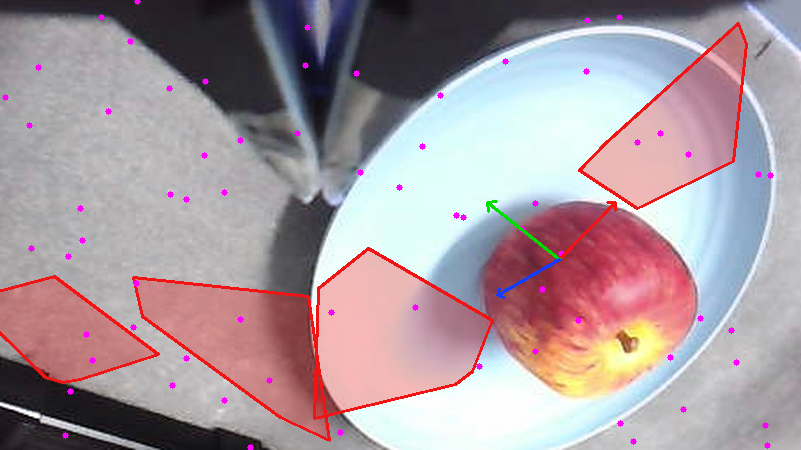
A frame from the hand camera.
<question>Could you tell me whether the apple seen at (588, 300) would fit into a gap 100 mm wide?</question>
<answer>Yes</answer>
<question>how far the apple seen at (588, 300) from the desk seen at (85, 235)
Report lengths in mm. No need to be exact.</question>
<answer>Roughly 180 mm</answer>
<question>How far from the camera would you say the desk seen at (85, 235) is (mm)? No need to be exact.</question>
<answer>Roughly 287 mm</answer>
